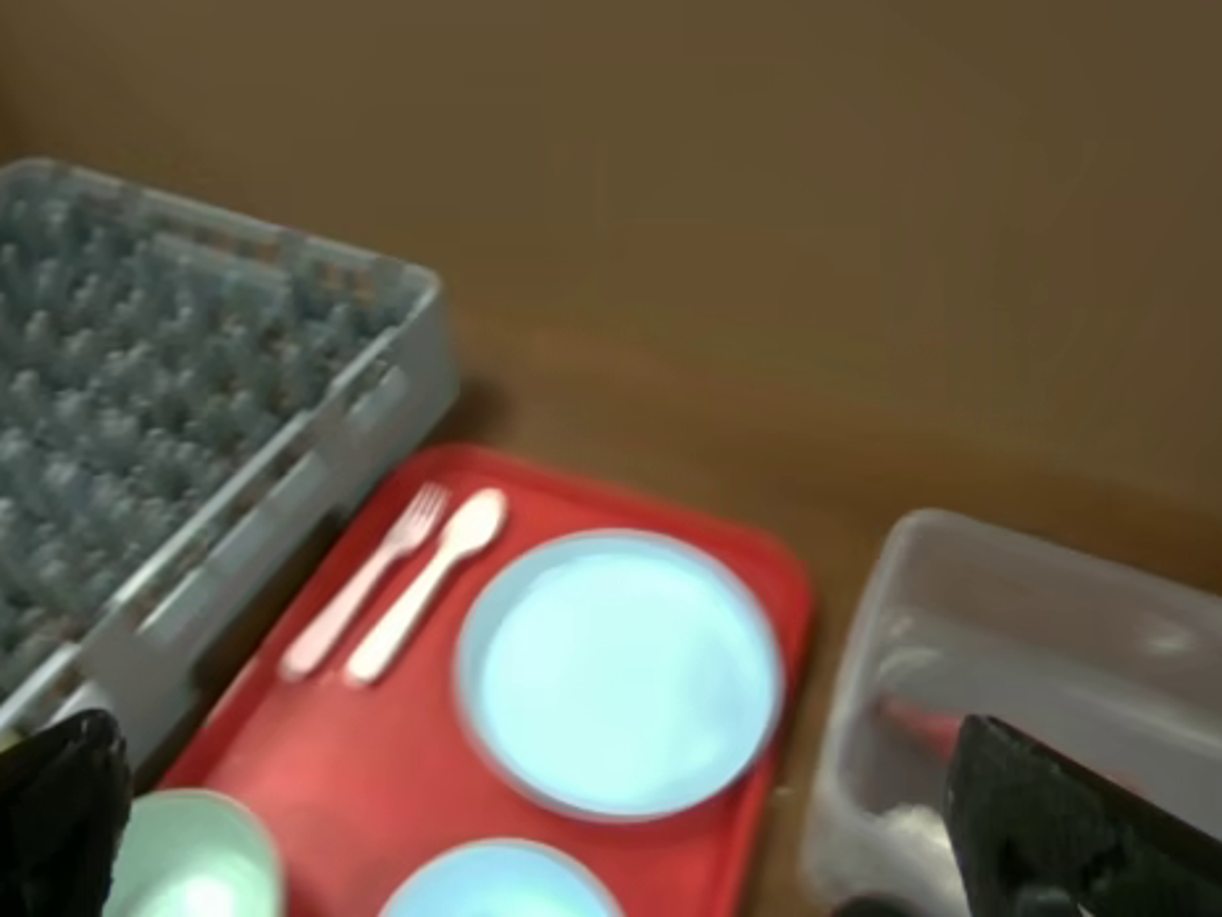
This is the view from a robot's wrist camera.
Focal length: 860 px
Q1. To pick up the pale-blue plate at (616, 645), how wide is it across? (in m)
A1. 0.183 m

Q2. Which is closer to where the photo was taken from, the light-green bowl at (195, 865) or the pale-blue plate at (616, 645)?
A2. the light-green bowl

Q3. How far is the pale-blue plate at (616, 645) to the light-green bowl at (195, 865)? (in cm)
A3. 25.7 cm

